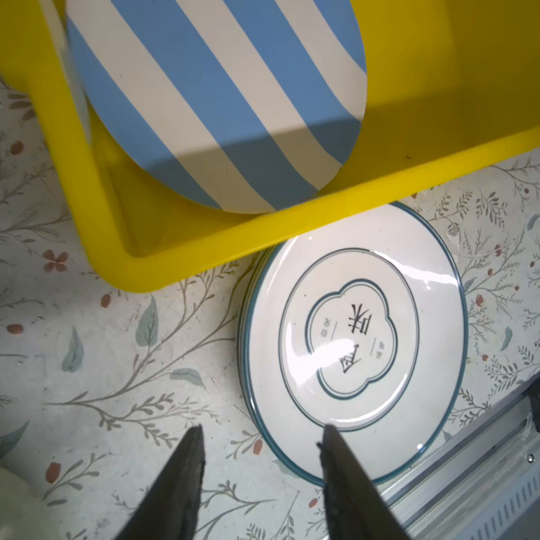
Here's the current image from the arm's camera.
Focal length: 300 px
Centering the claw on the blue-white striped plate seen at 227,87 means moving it 1.8 cm to the left and 9.9 cm up.
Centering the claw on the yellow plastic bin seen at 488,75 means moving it 21.6 cm to the right and 11.2 cm up.
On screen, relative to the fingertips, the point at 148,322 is higher.
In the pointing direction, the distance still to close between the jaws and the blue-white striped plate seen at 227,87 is 16.9 cm.
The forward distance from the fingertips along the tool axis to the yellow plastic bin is 26.1 cm.
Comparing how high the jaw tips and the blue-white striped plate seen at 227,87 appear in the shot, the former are lower.
